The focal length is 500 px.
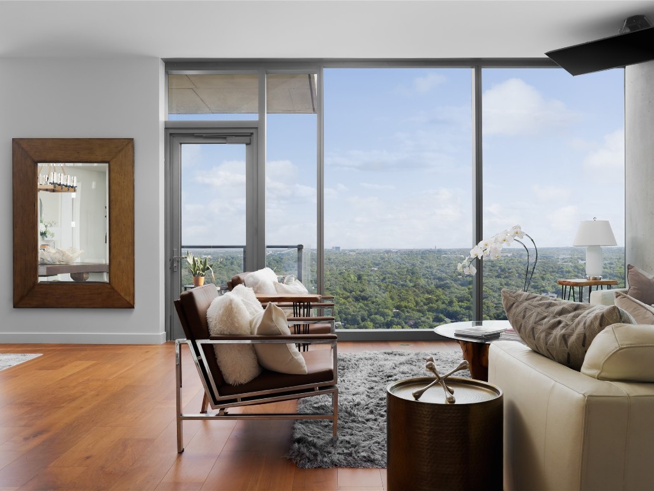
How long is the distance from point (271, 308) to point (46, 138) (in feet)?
14.1

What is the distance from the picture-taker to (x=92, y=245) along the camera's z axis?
217 inches

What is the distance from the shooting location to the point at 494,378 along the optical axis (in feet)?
6.60

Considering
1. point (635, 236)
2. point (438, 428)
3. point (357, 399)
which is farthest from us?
point (635, 236)

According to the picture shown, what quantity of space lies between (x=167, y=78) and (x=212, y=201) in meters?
1.48

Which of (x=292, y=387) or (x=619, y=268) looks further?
(x=619, y=268)

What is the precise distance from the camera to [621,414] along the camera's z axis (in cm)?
131

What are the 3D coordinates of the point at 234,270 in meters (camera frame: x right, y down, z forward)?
(-1.04, 0.28, 5.66)

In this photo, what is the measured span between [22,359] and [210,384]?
10.3ft

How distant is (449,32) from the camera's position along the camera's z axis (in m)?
4.75

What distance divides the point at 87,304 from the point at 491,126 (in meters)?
4.81

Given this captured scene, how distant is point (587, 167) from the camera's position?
545 cm

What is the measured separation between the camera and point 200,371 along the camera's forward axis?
251 centimetres

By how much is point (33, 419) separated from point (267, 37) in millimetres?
3758

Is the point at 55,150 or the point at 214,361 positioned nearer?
the point at 214,361

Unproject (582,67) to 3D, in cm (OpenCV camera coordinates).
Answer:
(195, -136, 381)

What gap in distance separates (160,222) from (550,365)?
469cm

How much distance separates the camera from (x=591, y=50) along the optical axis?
3568mm

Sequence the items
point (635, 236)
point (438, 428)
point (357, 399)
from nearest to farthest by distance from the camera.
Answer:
1. point (438, 428)
2. point (357, 399)
3. point (635, 236)

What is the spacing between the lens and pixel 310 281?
18.4 ft

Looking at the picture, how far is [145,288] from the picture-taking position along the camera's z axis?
17.9 feet

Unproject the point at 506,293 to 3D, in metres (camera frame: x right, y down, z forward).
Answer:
(0.68, 0.18, 1.90)

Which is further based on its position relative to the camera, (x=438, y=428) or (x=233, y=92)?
(x=233, y=92)
